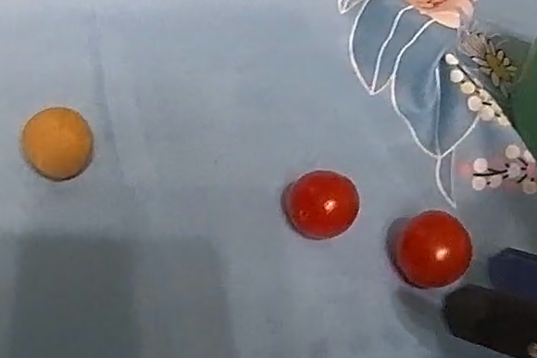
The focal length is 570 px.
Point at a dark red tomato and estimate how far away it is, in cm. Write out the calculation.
Location: (320, 202)
Endpoints: (283, 204), (358, 204)
Apparent size = 358 − 283 = 75 px
True size ≈ 2.9 cm
Distance from the camera = focal length × true size / apparent size = 570 × 2.9 / 75 = 22.0 cm
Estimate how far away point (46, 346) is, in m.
0.17
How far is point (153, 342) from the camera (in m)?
0.18
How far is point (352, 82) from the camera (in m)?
0.29
